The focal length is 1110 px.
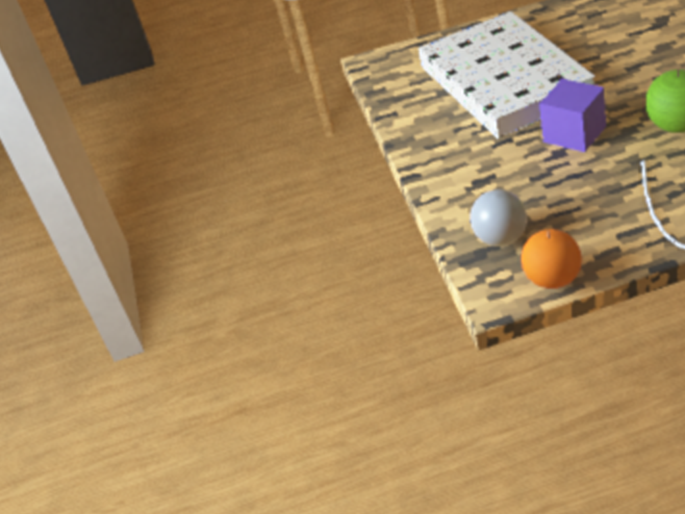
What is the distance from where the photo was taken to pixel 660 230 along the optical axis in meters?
1.264

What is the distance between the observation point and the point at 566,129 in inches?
55.12

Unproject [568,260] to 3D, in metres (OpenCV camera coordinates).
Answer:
(0.246, 0.004, 1.194)

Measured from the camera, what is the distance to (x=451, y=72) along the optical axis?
1549 mm

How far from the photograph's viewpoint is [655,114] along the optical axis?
137.0cm

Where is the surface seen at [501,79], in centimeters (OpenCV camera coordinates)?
(21.7, -24.3, 151.0)

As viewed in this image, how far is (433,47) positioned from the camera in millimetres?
1607

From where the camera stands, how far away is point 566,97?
4.586ft

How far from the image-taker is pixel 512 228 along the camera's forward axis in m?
1.264

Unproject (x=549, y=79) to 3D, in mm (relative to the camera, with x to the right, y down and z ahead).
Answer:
(280, -241, 1487)

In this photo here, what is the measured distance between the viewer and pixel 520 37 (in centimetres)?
158.1

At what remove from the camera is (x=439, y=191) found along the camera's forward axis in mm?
1407
